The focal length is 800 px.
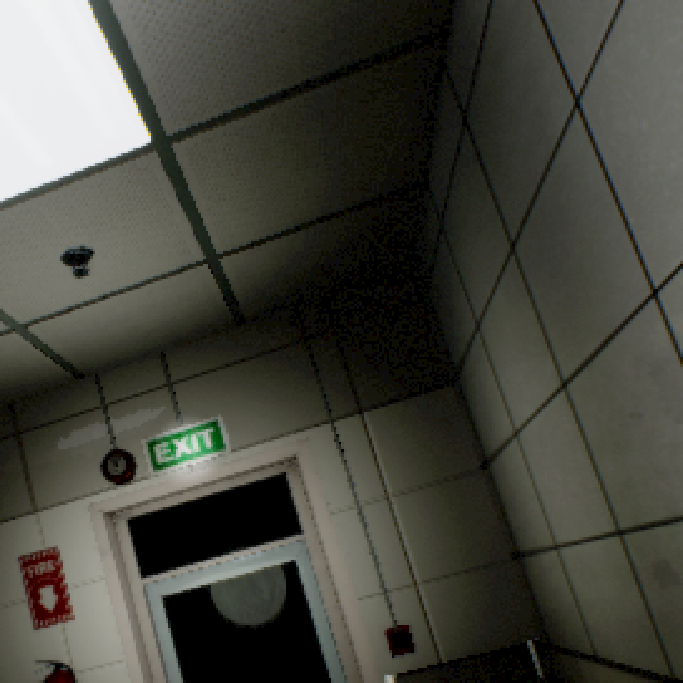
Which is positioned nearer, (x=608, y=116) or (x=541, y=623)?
(x=608, y=116)

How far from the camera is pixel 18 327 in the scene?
12.4 feet

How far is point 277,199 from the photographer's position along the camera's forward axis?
3535 millimetres

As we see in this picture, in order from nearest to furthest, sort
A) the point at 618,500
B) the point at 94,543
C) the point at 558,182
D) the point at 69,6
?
the point at 69,6 → the point at 558,182 → the point at 618,500 → the point at 94,543

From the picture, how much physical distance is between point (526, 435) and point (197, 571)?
210 cm

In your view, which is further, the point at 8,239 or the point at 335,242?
the point at 335,242

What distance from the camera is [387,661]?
420 centimetres

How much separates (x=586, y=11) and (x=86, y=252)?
6.77ft

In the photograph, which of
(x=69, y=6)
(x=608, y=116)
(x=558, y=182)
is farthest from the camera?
(x=558, y=182)

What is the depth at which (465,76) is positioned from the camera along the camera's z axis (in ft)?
9.58

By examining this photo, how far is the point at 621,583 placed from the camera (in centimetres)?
274

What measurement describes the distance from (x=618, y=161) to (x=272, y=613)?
10.6ft

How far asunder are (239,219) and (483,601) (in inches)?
91.8

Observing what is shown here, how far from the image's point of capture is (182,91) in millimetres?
2667

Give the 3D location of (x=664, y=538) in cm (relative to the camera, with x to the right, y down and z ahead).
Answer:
(82, 54, 230)

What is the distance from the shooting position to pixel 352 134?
3.29 metres

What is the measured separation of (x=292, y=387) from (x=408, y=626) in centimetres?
145

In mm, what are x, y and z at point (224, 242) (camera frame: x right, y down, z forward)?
(-548, -430, 3715)

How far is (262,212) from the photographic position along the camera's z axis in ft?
11.8

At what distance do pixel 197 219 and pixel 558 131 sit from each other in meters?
1.63

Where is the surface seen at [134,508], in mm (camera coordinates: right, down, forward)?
(-1234, 994, 4580)

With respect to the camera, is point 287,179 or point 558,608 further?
point 558,608

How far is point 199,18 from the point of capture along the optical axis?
7.93 ft
